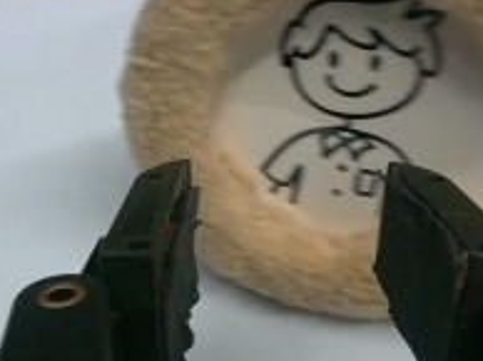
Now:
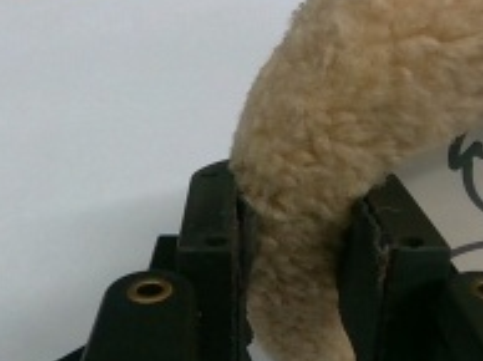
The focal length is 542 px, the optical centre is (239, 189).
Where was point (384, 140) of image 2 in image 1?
[204, 22]
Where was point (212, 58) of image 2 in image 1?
[92, 43]
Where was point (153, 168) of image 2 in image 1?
[44, 132]
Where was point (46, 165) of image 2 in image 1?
out of view
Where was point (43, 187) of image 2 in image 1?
out of view
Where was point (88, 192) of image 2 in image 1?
out of view
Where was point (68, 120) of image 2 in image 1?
out of view
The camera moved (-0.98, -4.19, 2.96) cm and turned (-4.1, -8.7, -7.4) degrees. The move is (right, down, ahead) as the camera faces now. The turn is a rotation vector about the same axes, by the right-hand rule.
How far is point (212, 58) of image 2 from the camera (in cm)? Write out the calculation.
Same point in image 1: (92, 43)
Lens distortion: small
With the camera's turn undone = (92, 43) rotated by (4.1, 8.7, 7.4) degrees = (197, -8)
Shift in y = -8 - 58 = -66 px
Pixels from centre = -8 - 189 = -197 px
Depth = (focal length * move down - pixels from centre * move ahead) / shift = (542 * (-4.19) - (-197) * 2.96) / (-66) = (-2270.98 - (-583.12)) / (-66) = -1687.86 / (-66) = 25.6 cm
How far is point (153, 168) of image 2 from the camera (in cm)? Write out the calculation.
Same point in image 1: (44, 132)
Lens distortion: small
With the camera's turn undone = (44, 132) rotated by (4.1, 8.7, 7.4) degrees = (142, 77)
Shift in y = 77 - 168 = -91 px
Pixels from centre = 77 - 189 = -112 px
Depth = (focal length * move down - pixels from centre * move ahead) / shift = (542 * (-4.19) - (-112) * 2.96) / (-91) = (-2270.98 - (-331.52)) / (-91) = -1939.46 / (-91) = 21.3 cm
